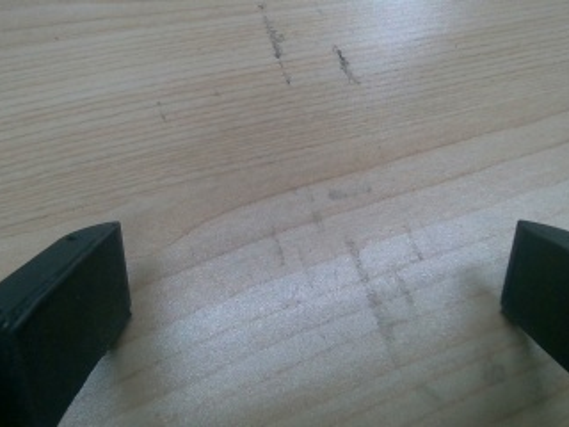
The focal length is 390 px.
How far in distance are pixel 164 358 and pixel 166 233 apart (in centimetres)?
3.3

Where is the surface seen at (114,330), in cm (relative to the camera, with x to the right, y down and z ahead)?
(-3.7, 2.6, 8.3)

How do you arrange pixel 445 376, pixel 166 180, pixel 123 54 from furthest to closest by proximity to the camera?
pixel 123 54 → pixel 166 180 → pixel 445 376

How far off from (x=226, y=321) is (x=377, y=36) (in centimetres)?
11.2

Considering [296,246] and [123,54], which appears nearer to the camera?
[296,246]

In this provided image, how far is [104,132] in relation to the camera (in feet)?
0.394

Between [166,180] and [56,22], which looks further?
[56,22]

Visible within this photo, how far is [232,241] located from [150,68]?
0.234ft

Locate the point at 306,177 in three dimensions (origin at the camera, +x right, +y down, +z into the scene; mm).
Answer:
(6, -11, 114)

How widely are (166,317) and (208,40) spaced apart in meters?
0.098

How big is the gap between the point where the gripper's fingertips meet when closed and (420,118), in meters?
0.054

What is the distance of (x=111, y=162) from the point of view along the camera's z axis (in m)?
0.115

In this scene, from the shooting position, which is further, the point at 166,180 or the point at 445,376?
the point at 166,180

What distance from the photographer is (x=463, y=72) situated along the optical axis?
13.3cm

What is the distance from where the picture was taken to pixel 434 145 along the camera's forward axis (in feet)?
0.393

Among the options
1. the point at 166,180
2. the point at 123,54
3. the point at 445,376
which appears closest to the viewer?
the point at 445,376

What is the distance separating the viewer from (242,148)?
11.8cm

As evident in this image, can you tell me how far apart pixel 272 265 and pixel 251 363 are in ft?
0.082

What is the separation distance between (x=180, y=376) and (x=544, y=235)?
82mm

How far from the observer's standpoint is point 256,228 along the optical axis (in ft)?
0.351

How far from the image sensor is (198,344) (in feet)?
0.306

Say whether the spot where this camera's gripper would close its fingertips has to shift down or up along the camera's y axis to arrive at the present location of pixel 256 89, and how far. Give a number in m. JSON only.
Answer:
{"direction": "up", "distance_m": 0.049}

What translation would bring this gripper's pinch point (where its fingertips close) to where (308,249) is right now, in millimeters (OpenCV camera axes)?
(0, 2, -9)

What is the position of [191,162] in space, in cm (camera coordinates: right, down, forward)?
(-2.8, -1.5, 11.6)

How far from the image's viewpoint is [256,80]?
0.130 meters

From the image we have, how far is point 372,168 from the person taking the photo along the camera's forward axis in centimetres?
11.6

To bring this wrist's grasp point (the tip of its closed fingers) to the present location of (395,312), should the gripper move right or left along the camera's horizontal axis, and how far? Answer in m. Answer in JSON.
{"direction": "right", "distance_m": 0.021}
